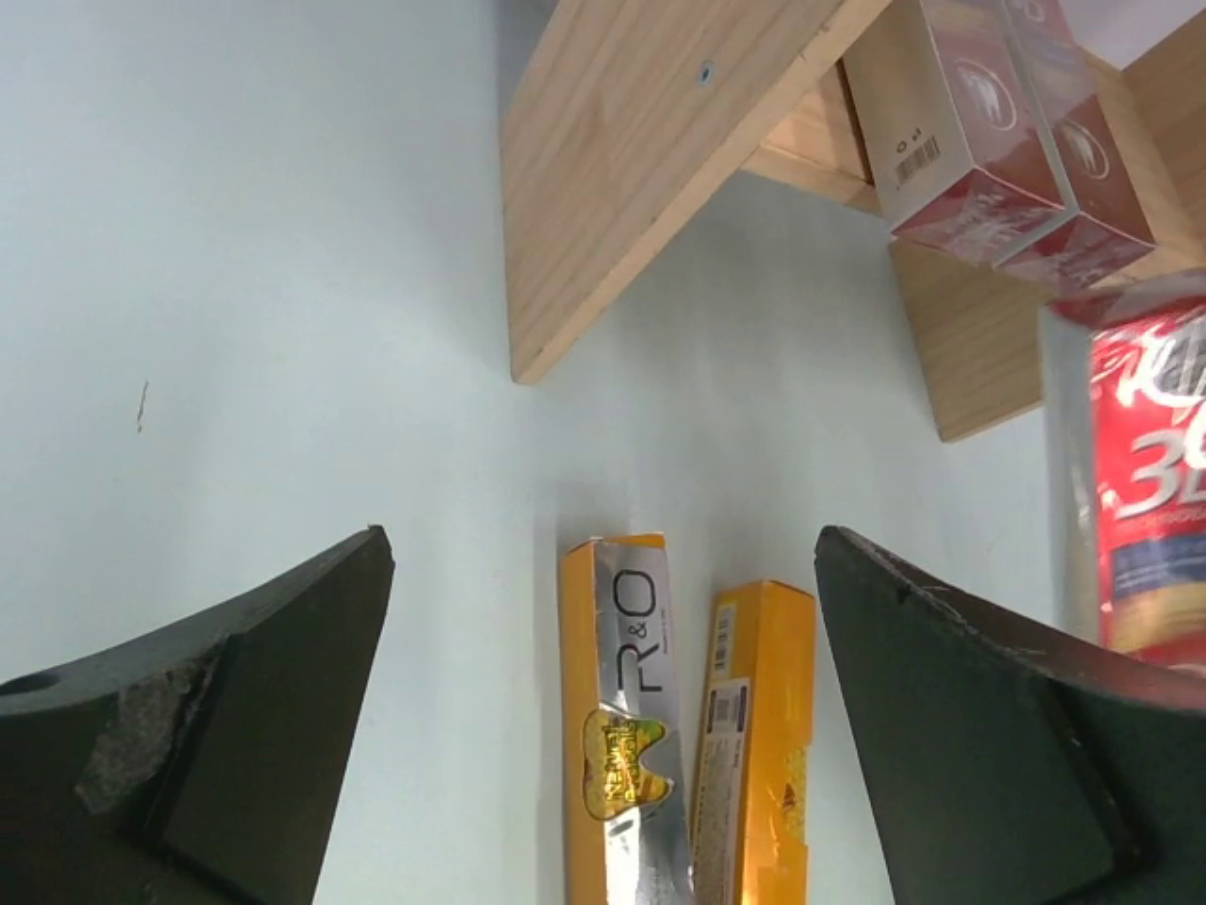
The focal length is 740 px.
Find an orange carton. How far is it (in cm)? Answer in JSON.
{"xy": [750, 781], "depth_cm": 37.1}
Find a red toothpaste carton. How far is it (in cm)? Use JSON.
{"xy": [1124, 349], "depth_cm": 23.4}
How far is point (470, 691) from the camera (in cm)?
36.6
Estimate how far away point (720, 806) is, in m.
0.380
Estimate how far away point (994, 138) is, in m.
0.279
